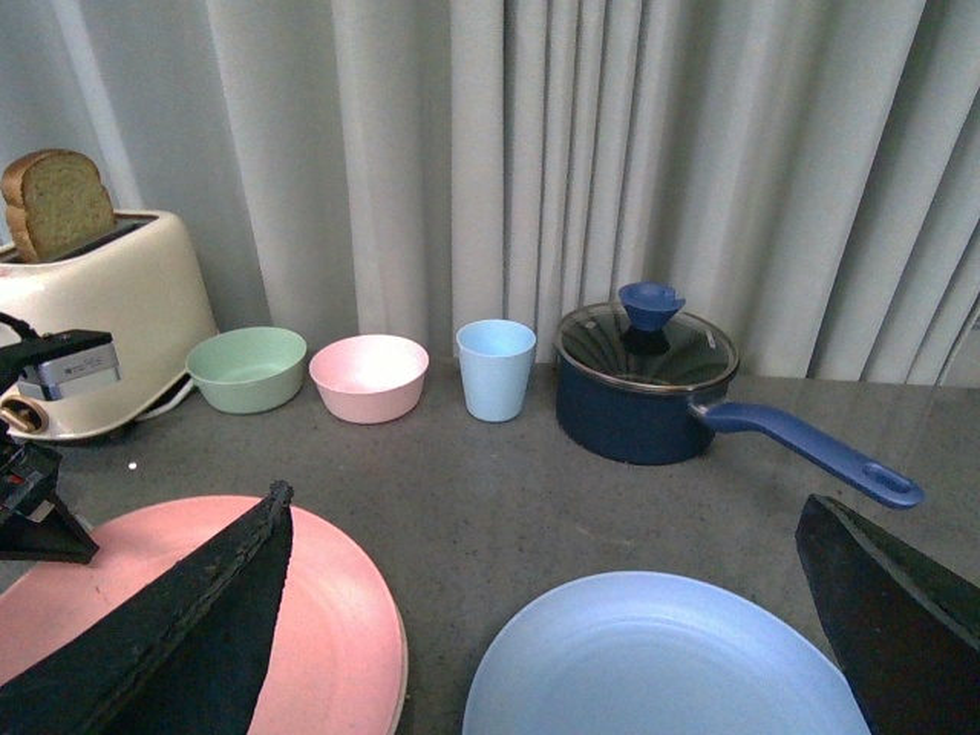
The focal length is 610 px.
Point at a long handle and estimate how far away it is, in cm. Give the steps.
Position in the image: (846, 463)
Edge pixels: (714, 405), (923, 497)
Apparent span = √((923 - 714)² + (497 - 405)²) = 228 px
True span ≈ 16.1 cm
Depth = focal length · true span / apparent span = 610 · 16.1 / 228 = 43.1 cm
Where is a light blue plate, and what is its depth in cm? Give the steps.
Position in the image: (620, 651)
Edge pixels: (487, 653), (819, 653)
Apparent span = 819 - 487 = 332 px
True span ≈ 19.2 cm
Depth = focal length · true span / apparent span = 610 · 19.2 / 332 = 35.3 cm
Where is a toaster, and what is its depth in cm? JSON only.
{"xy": [130, 284], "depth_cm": 55.3}
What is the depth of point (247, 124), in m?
0.578
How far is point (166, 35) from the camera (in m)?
0.577
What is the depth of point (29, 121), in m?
0.606
